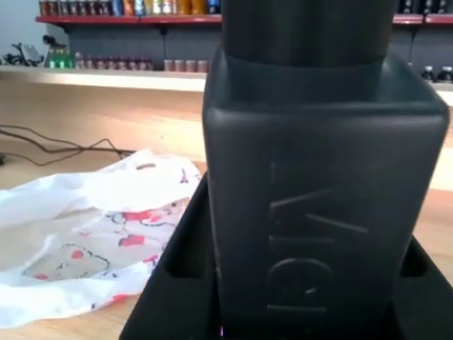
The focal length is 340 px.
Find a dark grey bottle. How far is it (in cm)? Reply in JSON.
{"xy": [327, 120], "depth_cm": 4.9}
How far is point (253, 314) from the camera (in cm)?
7.2
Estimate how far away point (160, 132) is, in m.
0.672
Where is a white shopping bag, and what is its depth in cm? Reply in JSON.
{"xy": [44, 248], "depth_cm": 34.6}
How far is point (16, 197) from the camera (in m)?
0.396
